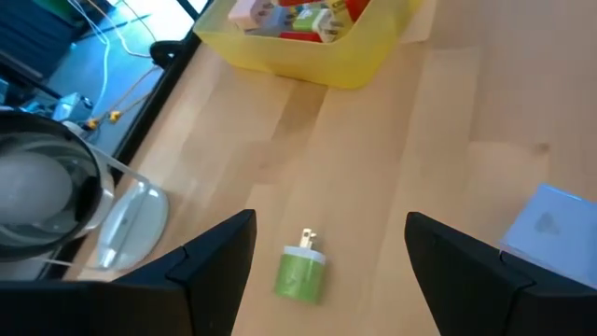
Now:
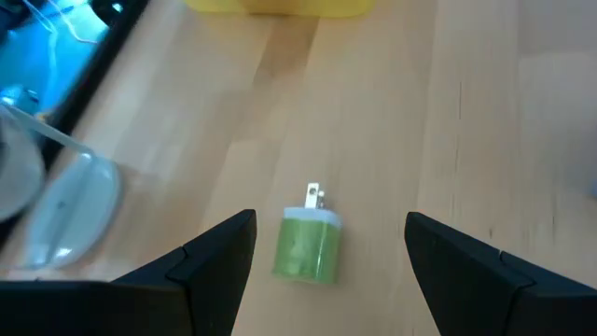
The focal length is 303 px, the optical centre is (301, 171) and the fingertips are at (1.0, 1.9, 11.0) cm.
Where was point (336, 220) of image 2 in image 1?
[321, 258]
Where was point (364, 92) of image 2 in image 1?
[355, 156]
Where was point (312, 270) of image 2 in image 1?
[301, 293]
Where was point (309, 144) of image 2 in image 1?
[310, 195]
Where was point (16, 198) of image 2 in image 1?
[99, 216]
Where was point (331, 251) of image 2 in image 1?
[315, 281]
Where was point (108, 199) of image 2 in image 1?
[159, 220]
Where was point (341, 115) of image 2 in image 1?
[336, 173]
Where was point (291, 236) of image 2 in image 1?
[287, 267]
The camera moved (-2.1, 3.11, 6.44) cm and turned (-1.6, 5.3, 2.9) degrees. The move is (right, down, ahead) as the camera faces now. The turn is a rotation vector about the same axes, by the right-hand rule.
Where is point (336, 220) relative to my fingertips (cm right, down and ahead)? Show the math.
Same point in image 1: (321, 258)
Lens distortion: small
Without the rotation = (321, 258) rotated by (1.6, -5.3, -2.9) degrees = (297, 248)
Disparity in x = 297 - 336 = -39 px
Pixels from centre = 297 - 301 = -4 px
Depth = (focal length * move right - pixels from centre * move ahead) / disparity = (303 * (-2.1) - (-4) * 6.44) / (-39) = (-636.3 - (-25.76)) / (-39) = -610.54 / (-39) = 15.7 cm
Right of the camera = (x - centre x) * depth / focal length = (336 - 301) * 15.7 / 303 = 1.8 cm
Down from the camera = (y - centre y) * depth / focal length = (220 - 171) * 15.7 / 303 = 2.5 cm
Offset = (right, down, depth) - fingertips = (1.8, 2.5, 15.7) - (1.0, 1.9, 11.0) = (0.8, 0.6, 4.7) cm
Would closing now pinch that exact spot? no
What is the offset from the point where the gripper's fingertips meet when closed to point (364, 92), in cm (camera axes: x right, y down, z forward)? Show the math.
Same point in image 1: (355, 156)
Lens distortion: small
Without the rotation = (355, 156) rotated by (1.6, -5.3, -2.9) degrees = (326, 146)
Disparity in y = 146 - 92 = 54 px
Pixels from centre = 146 - 171 = -25 px
Depth = (focal length * move down - pixels from centre * move ahead) / disparity = (303 * 3.11 - (-25) * 6.44) / 54 = (942.33 - (-161)) / 54 = 1103.33 / 54 = 20.4 cm
Right of the camera = (x - centre x) * depth / focal length = (364 - 301) * 20.4 / 303 = 4.2 cm
Down from the camera = (y - centre y) * depth / focal length = (92 - 171) * 20.4 / 303 = -5.3 cm
Offset = (right, down, depth) - fingertips = (4.2, -5.3, 20.4) - (1.0, 1.9, 11.0) = (3.2, -7.2, 9.4) cm
Would closing now pinch that exact spot? no
